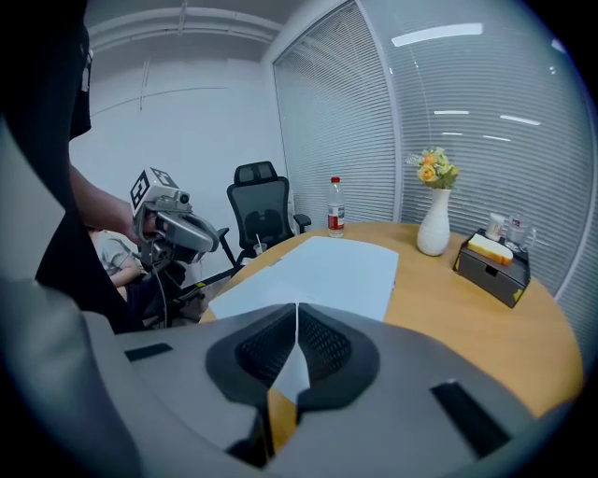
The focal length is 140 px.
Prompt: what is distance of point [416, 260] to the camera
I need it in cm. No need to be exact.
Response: 35 cm

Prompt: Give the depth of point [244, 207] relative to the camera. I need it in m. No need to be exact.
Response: 1.15 m

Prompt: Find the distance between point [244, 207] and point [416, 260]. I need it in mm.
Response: 1189 mm

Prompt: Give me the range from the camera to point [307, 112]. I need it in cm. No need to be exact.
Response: 96 cm

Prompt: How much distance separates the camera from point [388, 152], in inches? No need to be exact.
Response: 26 in

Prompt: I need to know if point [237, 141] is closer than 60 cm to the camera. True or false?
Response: false

